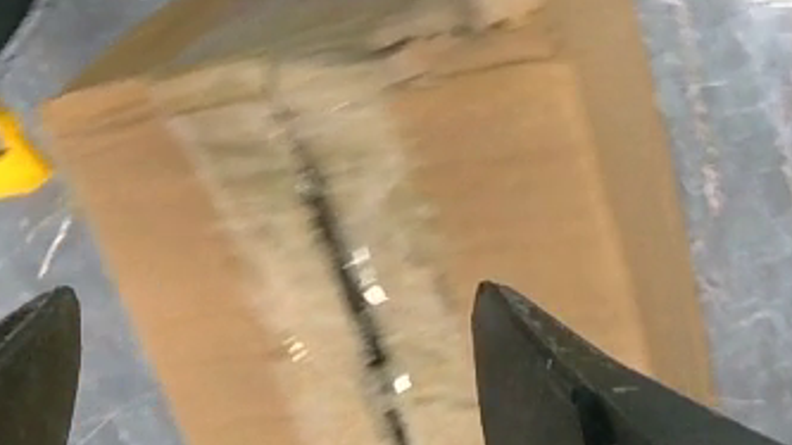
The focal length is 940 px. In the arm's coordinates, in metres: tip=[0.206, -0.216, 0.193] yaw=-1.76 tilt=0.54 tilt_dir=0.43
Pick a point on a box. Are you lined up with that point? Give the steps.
Box: pixel (396, 108)
Spot straight below the gripper: (347, 188)
Error right in the image ~ 0.009 m
Error up in the image ~ 0.018 m
Image right, in the arm's axes = (cos(yaw), sin(yaw)) = (cos(-1.76), sin(-1.76)) = (-0.188, -0.982)
Image up, in the arm's axes = (-sin(yaw), cos(yaw)) = (0.982, -0.188)
Move = error right * image right + error up * image up = 0.009 * (-0.188, -0.982) + 0.018 * (0.982, -0.188) = (0.016, -0.012) m
New position = tip + move = (0.206, -0.216) + (0.016, -0.012) = (0.222, -0.228) m
Length of the move = sqrt(0.016**2 + (-0.012)**2) = 0.02000 m
Lined up (within 0.02 m)? 0.02000 >= 0.02, so no
